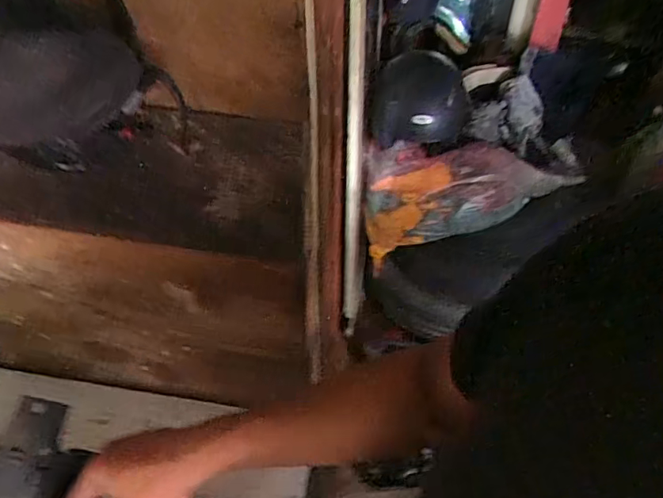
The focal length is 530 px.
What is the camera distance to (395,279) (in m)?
1.640

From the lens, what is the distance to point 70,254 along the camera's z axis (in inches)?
26.46

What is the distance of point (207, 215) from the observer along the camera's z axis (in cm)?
58.6

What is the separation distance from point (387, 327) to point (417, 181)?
516 millimetres

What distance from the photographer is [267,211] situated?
58.0 centimetres

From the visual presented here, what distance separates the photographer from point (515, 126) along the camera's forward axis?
141.8 cm

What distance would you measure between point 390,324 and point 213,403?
0.892 metres

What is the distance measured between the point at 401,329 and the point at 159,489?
51.84 inches

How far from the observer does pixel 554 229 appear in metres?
1.552

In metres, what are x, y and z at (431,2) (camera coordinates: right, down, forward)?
(0.292, -0.721, 1.549)

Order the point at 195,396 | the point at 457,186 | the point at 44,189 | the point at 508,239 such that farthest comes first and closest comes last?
1. the point at 508,239
2. the point at 457,186
3. the point at 195,396
4. the point at 44,189

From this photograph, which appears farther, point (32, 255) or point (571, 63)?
point (571, 63)

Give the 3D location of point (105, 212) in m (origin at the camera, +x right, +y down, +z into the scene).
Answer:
(-0.255, -0.041, 0.597)

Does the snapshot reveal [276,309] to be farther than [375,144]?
No

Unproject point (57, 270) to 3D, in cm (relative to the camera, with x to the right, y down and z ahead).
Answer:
(-36.2, 2.8, 69.9)

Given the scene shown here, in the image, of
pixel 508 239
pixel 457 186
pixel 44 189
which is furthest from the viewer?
pixel 508 239

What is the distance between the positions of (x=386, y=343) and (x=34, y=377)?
103.0 cm

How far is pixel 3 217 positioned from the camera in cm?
63.7

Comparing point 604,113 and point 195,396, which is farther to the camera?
point 604,113

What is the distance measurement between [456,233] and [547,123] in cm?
41.8

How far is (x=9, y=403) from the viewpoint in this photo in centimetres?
85.4

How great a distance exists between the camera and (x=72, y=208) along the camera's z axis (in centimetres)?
60.2

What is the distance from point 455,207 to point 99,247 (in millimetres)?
968
